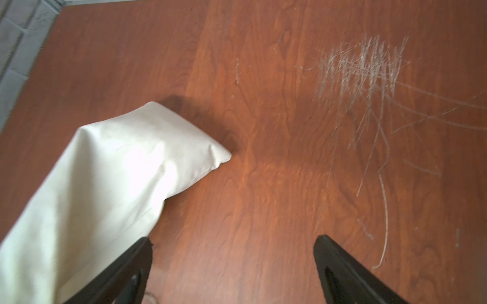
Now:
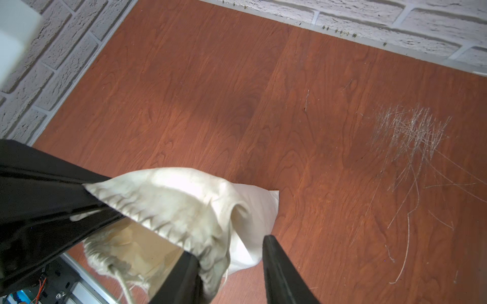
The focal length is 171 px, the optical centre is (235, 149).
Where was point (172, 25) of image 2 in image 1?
[89, 37]
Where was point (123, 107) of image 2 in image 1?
[48, 138]
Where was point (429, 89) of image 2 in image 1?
[375, 13]
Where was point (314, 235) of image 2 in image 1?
[269, 229]
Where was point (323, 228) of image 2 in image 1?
[278, 217]
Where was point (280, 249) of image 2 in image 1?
on the gripper
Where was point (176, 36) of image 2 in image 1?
[94, 46]
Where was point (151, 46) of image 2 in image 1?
[70, 65]
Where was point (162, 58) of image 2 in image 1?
[82, 75]
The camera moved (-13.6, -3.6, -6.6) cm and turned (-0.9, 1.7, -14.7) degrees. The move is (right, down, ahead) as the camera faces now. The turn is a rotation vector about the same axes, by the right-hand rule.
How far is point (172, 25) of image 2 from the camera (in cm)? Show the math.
In image 1: (89, 37)
Lens distortion: small, but non-square pixels can throw off triangulation
Estimated depth ~ 51.8 cm
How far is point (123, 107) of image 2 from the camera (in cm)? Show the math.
In image 1: (48, 138)
Lens distortion: small
Corrected for the turn = (48, 138) rotated by (0.9, -1.7, 14.7) degrees = (46, 85)
Disparity in x = 46 - 123 = -77 px
Pixels from centre = 46 - 235 = -189 px
Depth = (focal length * move right - pixels from centre * move ahead) / disparity = (171 * (-13.6) - (-189) * (-6.6)) / (-77) = (-2325.6 - 1247.4) / (-77) = -3573 / (-77) = 46.4 cm
